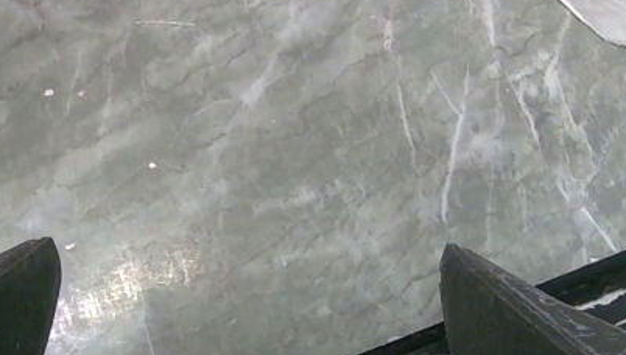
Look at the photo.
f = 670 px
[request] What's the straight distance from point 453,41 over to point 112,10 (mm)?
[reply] 121 millimetres
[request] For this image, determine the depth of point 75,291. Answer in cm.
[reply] 21.2 centimetres
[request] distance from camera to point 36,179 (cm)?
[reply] 21.9 centimetres
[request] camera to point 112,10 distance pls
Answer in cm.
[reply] 23.4 centimetres
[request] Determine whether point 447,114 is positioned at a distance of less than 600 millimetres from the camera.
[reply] yes
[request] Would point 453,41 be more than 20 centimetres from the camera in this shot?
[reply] yes
